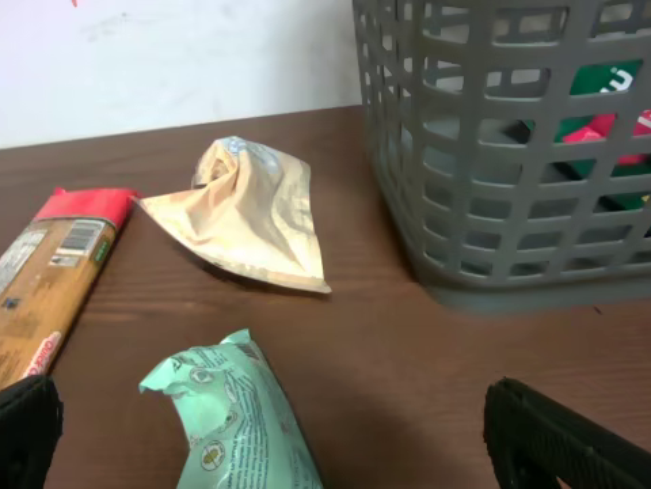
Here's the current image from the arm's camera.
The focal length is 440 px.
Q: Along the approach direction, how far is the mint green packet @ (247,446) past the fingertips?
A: 67 mm in the pointing direction.
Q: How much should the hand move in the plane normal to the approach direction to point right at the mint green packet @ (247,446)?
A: The gripper should go 10 mm left and 96 mm down.
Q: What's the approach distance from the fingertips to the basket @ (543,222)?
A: 146 mm or so.
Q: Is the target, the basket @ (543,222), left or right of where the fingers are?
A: I'd say right.
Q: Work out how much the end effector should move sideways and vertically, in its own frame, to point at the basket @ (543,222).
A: In gripper coordinates, pointing the fingers straight at the basket @ (543,222) calls for a shift of 147 mm right and 20 mm down.
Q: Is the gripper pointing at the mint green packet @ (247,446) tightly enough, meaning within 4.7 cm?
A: no
